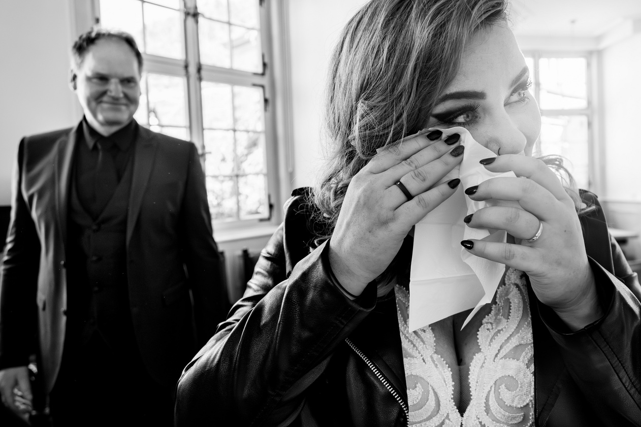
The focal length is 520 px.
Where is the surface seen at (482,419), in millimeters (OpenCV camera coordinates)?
(228, 290, 716)

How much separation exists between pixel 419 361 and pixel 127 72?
1762mm

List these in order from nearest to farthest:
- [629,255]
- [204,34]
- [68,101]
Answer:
[68,101]
[204,34]
[629,255]

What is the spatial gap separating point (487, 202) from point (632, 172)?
787 centimetres

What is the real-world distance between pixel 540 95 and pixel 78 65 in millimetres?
6977

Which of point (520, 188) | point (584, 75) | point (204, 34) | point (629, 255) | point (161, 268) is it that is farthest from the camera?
point (584, 75)

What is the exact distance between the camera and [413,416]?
72cm

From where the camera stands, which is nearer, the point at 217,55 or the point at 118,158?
the point at 118,158

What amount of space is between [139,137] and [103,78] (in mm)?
245

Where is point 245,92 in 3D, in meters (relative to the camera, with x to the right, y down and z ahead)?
(-0.66, -1.07, 4.69)

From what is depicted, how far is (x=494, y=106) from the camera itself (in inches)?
27.1

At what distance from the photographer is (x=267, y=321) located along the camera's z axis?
0.68m

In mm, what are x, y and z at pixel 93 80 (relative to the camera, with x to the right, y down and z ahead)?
(-849, -496, 2027)

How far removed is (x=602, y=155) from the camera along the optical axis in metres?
7.89

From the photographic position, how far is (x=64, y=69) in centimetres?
296

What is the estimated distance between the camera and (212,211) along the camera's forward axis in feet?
14.5

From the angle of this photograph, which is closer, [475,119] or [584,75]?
[475,119]

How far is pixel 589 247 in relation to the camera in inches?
30.4

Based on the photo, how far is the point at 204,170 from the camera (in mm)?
4288

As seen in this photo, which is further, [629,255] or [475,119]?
[629,255]

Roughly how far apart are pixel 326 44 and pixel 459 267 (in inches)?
161

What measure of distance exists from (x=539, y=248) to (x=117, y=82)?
1857 millimetres

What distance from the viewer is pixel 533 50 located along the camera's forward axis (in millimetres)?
7633
